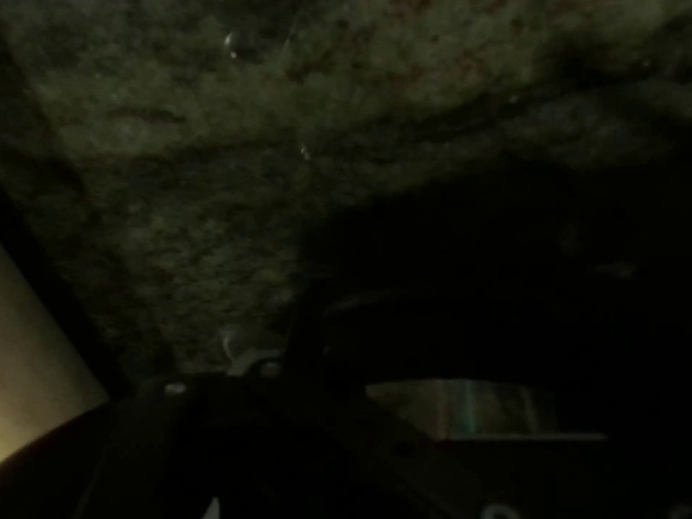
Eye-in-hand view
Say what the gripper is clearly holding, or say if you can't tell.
can't tell, too dark

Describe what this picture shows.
A very dim close-up of a mottled, speckled surface with dark gripper parts along the bottom and a pale, lit surface at the lower left.

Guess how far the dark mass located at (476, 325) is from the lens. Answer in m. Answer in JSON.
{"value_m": 0.143}

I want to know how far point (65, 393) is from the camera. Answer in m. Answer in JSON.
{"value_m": 0.205}

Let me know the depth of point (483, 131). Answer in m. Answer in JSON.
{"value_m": 0.148}

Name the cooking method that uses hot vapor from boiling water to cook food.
steaming

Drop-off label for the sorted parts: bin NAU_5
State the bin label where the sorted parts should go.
NAU_5

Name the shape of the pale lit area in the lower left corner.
roughly triangular

